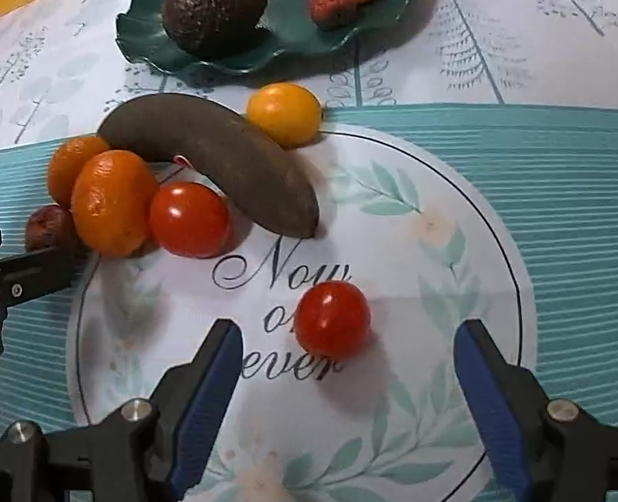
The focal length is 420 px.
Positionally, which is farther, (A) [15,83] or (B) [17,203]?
(A) [15,83]

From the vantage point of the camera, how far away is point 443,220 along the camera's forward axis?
6.91 inches

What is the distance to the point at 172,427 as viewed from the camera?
7.7cm

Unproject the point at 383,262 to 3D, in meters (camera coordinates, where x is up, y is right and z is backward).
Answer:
(-0.005, 0.030, -0.170)

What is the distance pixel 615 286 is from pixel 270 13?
280mm

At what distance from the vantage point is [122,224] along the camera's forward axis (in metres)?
0.16

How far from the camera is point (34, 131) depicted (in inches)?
10.18

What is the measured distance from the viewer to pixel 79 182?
165 millimetres

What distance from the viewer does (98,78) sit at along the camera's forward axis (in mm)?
276

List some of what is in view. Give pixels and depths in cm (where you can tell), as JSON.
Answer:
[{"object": "small yellow fruit", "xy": [284, 114], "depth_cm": 18.8}, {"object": "dark green plate", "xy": [154, 32]}, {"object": "dark banana", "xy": [215, 155], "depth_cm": 17.5}, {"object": "lone tomato", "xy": [333, 319], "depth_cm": 13.8}, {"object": "avocado", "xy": [212, 12], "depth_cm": 21.3}]

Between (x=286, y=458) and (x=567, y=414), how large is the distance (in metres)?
0.10

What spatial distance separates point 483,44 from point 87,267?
0.27 metres

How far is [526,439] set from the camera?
68 mm

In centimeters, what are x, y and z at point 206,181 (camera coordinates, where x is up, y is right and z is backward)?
(3.4, -5.2, -20.5)

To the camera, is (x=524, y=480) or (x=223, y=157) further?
(x=223, y=157)

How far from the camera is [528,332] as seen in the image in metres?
0.15

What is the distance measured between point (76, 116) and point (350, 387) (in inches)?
10.05

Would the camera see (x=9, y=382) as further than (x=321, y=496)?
Yes
